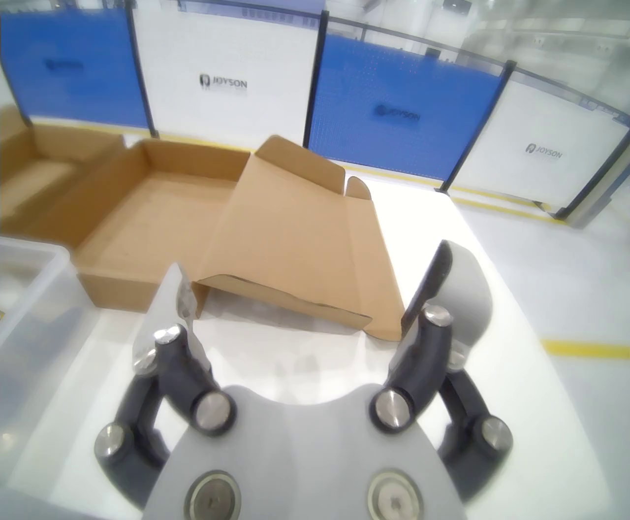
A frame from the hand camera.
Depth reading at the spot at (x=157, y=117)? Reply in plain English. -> Looks like 2.18 m.
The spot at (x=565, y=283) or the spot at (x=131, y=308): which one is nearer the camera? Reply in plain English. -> the spot at (x=131, y=308)
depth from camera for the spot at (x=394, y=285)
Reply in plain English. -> Depth: 0.35 m.
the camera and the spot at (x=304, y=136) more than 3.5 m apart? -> no
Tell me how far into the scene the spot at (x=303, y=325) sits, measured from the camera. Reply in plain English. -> Close to 0.29 m.
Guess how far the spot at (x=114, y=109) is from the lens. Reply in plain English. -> Its depth is about 2.14 m.
